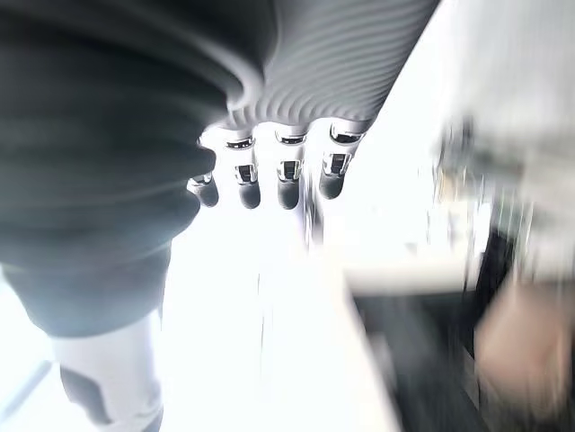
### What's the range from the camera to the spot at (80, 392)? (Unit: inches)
About 2.6 inches

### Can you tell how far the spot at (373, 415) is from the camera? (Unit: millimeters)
About 328 millimeters

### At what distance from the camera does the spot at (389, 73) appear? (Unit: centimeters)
About 8.8 centimeters

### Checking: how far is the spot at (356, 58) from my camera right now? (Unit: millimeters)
About 81 millimeters

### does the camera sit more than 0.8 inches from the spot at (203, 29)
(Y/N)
Y

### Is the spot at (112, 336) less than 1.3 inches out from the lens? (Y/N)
N

